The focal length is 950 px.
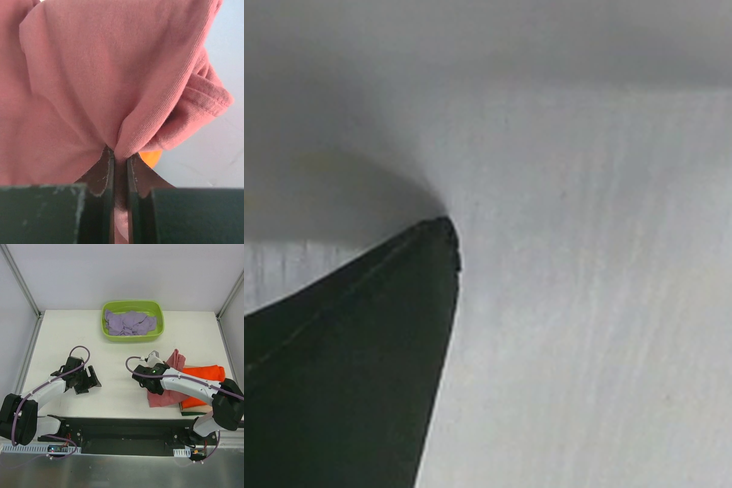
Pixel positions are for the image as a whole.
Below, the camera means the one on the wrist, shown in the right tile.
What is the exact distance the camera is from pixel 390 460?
127mm

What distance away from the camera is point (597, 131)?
0.152 m

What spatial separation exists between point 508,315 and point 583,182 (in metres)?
0.029

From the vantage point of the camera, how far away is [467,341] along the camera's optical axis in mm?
172

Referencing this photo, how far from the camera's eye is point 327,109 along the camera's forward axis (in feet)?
0.447

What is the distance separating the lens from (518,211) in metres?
0.157

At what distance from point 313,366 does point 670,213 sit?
8.4 centimetres

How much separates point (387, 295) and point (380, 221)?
2.9 centimetres

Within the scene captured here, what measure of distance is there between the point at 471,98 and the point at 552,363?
0.061 metres

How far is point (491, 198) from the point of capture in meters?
0.154

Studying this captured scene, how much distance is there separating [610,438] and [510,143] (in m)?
0.080

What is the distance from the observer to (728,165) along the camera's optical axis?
164 millimetres

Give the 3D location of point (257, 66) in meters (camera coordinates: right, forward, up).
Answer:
(-0.029, 0.130, 0.023)

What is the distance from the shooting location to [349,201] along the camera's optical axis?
5.77 inches

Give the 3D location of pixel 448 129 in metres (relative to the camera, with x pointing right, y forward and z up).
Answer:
(-0.006, 0.144, 0.017)

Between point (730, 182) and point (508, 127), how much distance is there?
0.046 m

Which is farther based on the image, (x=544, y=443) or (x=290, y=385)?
(x=544, y=443)

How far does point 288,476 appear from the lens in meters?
0.098

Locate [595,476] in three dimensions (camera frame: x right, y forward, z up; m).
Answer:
(0.023, 0.208, -0.049)

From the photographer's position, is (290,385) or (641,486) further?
(641,486)
